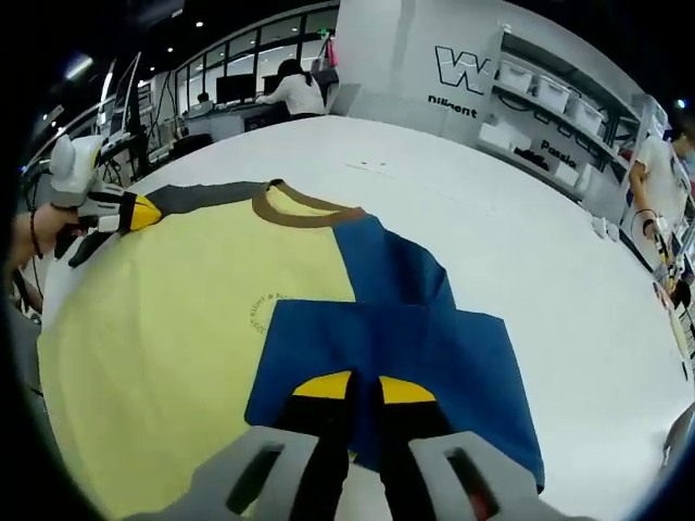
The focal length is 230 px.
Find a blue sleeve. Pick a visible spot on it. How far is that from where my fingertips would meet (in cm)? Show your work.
Where the fingertips would meet: at (378, 365), depth ≈ 12.8 cm
Blue sleeve: at (389, 268), depth ≈ 17.5 cm
Ahead = object depth - fingertip depth = 17.5 - 12.8 = 4.7 cm
Right of the fingertips ≈ 1.1 cm
Down from the fingertips ≈ -5.7 cm
Distance = √(ahead² + right² + down²) = √(4.7² + 1.1² + (-5.7)²) = 7.5 cm
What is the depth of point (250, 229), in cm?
20.4
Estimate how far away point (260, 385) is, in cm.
10.6
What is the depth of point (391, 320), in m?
0.134
